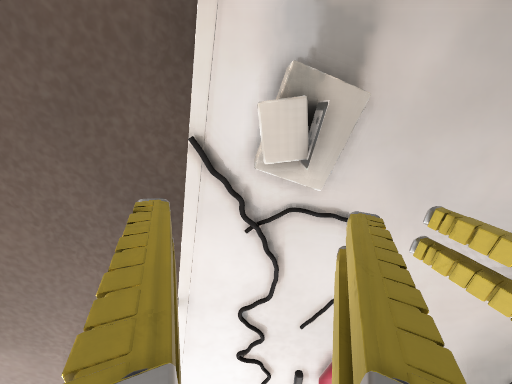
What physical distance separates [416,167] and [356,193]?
0.405 feet

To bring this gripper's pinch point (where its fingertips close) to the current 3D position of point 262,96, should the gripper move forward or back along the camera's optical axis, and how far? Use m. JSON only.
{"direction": "forward", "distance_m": 0.197}

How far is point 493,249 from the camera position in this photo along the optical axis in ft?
0.408

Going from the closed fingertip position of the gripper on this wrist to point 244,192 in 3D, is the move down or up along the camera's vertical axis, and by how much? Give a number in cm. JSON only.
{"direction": "up", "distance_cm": 2.7}

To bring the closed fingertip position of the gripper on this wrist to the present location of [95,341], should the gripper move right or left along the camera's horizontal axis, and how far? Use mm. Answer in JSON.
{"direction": "left", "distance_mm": 44}

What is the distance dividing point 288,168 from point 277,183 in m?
0.074

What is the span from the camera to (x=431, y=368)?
51 millimetres

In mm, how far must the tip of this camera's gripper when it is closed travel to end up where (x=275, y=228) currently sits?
312

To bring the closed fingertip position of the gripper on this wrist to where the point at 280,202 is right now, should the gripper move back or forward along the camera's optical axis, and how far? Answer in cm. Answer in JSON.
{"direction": "forward", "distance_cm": 27.8}

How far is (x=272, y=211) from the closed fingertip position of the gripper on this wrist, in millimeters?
289

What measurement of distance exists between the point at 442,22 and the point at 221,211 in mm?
493

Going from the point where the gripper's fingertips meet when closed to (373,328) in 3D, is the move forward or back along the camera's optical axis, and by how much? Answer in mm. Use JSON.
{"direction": "back", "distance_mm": 82}

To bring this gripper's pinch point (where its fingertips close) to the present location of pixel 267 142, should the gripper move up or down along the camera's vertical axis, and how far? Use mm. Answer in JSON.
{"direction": "up", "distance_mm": 102}

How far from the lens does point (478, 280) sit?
0.432ft

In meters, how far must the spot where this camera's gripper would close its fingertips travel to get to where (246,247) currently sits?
0.342

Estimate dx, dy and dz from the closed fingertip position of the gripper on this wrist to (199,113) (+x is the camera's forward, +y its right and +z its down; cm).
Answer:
(20.5, -10.3, -16.9)

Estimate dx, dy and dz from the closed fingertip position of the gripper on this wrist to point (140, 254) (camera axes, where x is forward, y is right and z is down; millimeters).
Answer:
(-63, -50, -2)

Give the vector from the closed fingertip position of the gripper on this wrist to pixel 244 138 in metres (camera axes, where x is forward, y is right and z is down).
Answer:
(0.225, -0.024, -0.130)

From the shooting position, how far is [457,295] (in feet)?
1.755

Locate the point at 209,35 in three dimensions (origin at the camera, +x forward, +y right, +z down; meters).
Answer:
(0.305, -0.073, -0.245)
